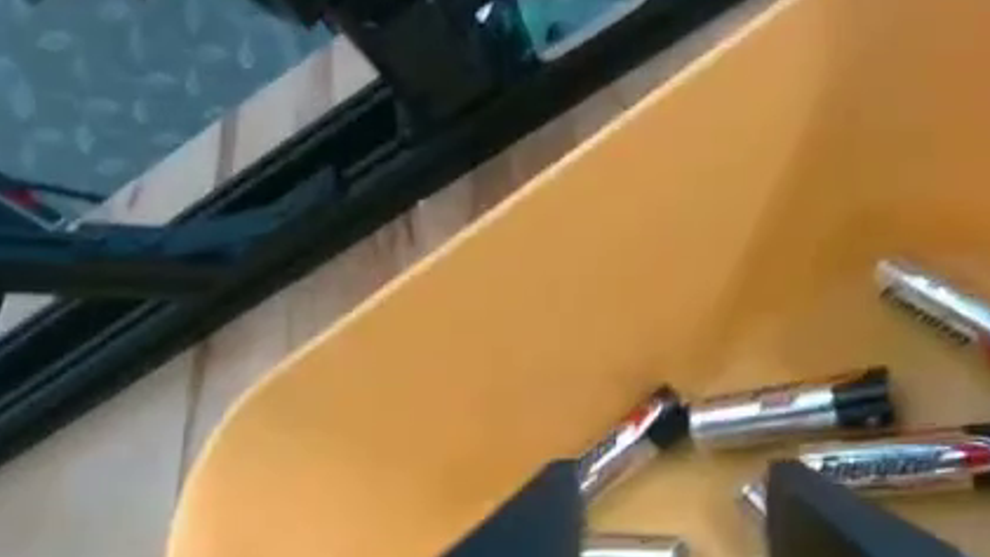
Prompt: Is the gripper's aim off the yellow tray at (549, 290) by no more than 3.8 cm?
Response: yes

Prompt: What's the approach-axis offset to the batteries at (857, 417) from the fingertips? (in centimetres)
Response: 6.4 cm

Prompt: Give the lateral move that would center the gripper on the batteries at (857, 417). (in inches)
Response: 1.8 in right

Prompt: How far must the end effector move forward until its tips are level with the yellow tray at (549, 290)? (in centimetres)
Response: 8.0 cm

